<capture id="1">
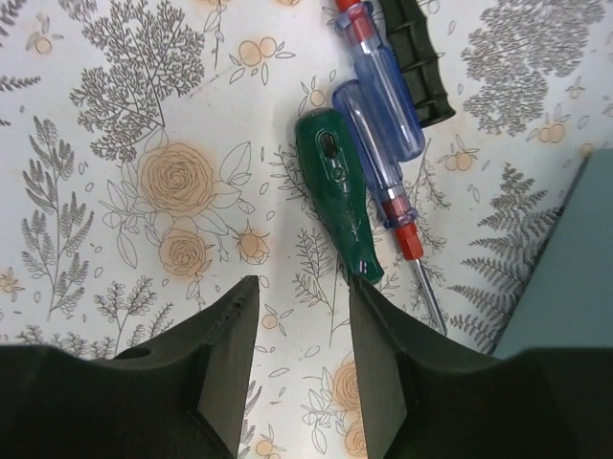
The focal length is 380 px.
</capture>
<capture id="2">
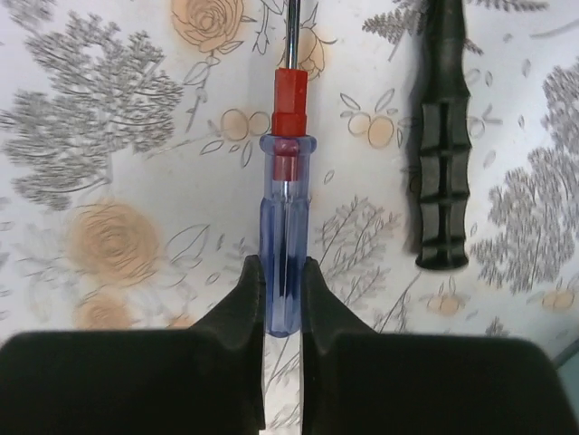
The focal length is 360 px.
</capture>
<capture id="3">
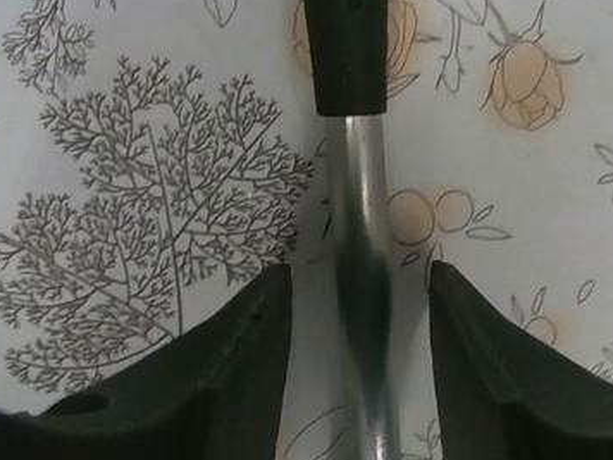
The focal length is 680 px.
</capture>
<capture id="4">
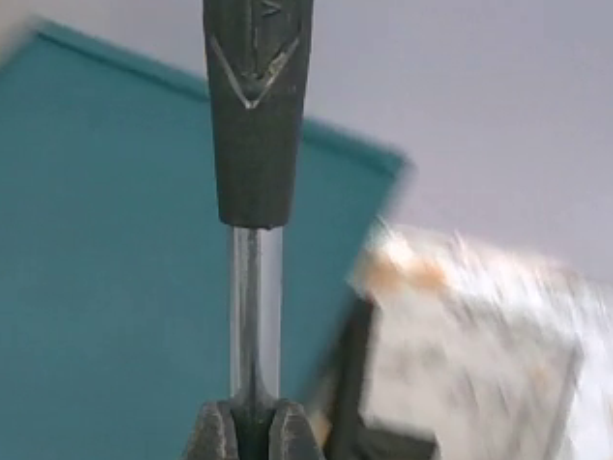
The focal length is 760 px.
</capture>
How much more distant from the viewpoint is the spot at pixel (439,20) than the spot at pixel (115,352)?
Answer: ~161 mm.
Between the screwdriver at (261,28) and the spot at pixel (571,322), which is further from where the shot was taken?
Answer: The spot at pixel (571,322).
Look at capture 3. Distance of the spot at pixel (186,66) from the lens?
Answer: ~145 mm.
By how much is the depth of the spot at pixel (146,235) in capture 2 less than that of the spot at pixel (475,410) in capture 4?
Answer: 341 mm.
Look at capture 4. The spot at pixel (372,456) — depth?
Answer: ~445 mm.
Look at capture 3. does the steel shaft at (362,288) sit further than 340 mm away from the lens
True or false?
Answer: False.
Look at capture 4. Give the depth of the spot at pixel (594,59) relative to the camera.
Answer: ~473 mm.
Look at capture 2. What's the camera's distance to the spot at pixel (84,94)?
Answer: ~140 mm.
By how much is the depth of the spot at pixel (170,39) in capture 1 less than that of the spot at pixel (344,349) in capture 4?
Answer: 269 mm.
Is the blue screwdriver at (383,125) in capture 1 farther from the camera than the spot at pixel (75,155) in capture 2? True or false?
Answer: True.
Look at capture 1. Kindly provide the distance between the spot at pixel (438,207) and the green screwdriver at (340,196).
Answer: ~71 mm.
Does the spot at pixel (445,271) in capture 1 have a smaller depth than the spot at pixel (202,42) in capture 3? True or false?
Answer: False.
